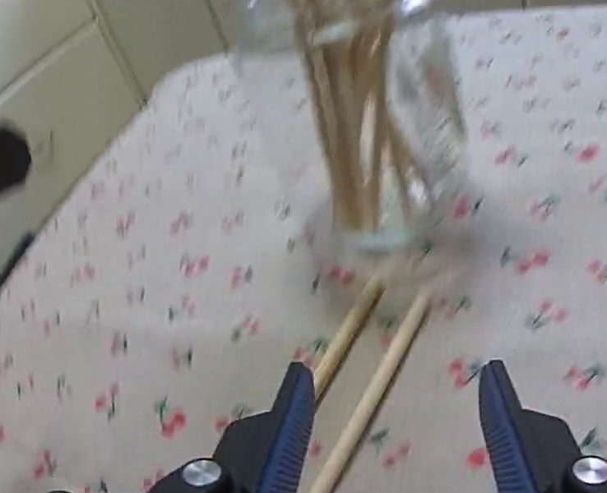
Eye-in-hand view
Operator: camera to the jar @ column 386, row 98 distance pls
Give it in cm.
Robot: The camera is 16.9 cm from the jar @ column 386, row 98.
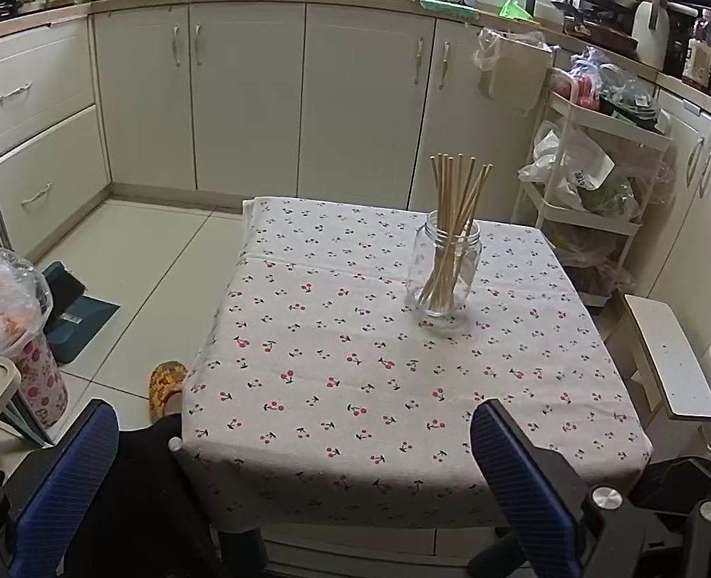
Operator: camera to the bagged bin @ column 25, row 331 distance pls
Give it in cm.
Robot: The camera is 62.5 cm from the bagged bin @ column 25, row 331.
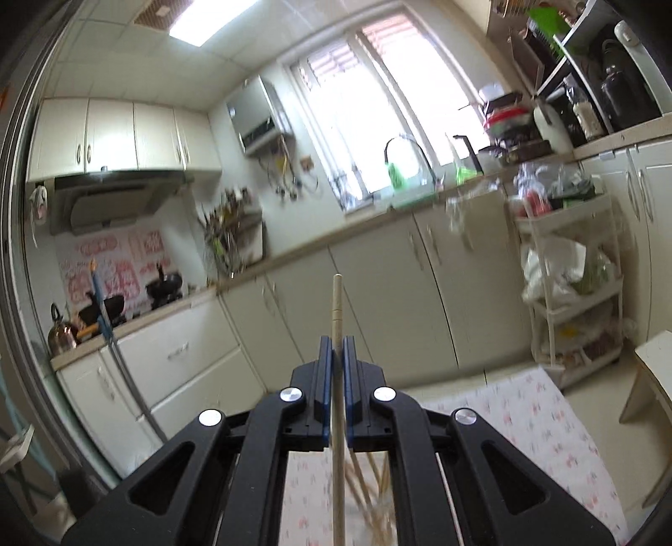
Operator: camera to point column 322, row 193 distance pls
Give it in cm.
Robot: The camera is 158.7 cm from point column 322, row 193.
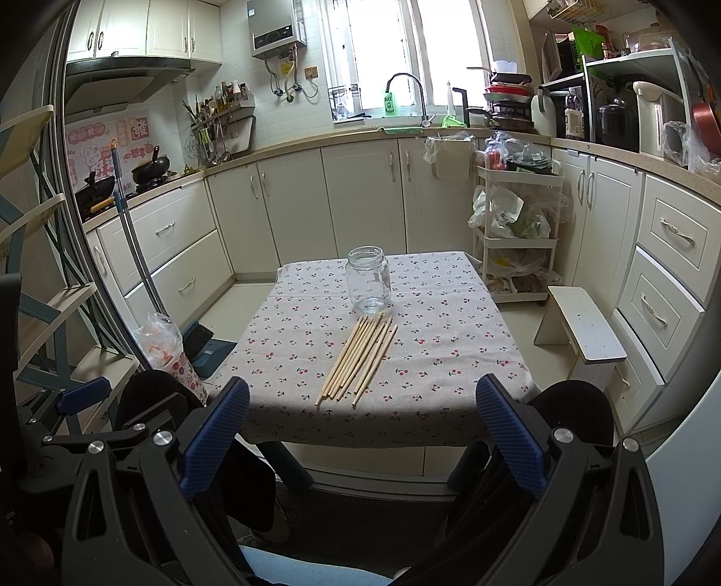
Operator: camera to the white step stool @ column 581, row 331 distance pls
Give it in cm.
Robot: The camera is 62.5 cm from the white step stool @ column 581, row 331.
